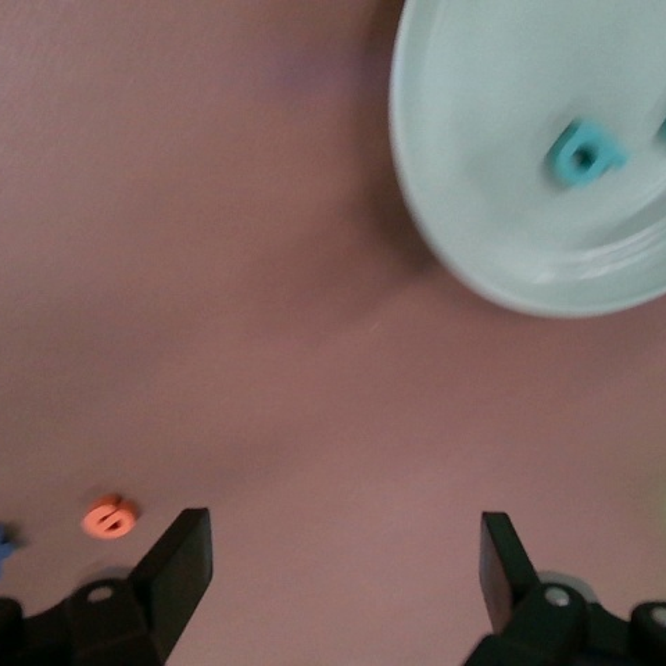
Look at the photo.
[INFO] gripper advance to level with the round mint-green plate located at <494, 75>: 7.2 cm
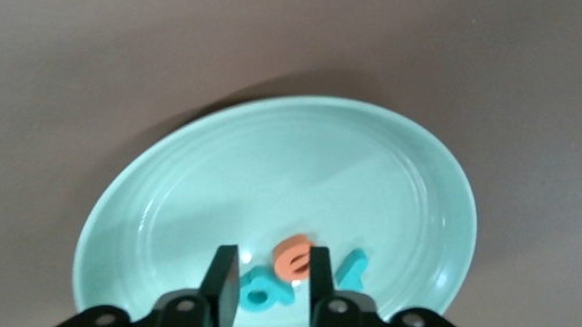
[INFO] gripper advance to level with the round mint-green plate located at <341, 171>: 6.4 cm
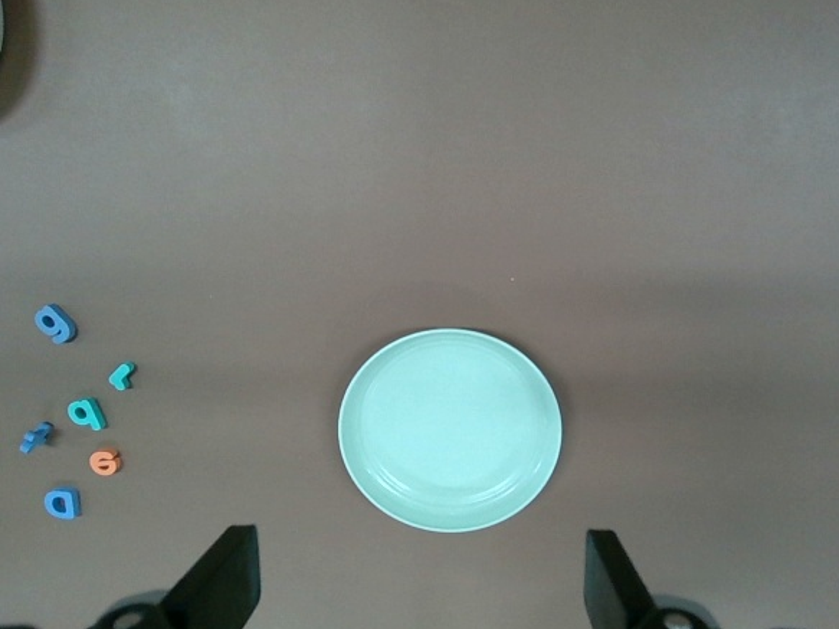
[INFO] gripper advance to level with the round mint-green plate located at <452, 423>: 34.7 cm
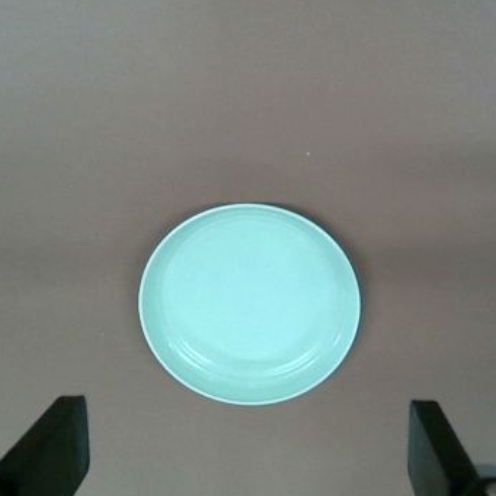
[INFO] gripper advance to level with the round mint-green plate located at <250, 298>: 34.7 cm
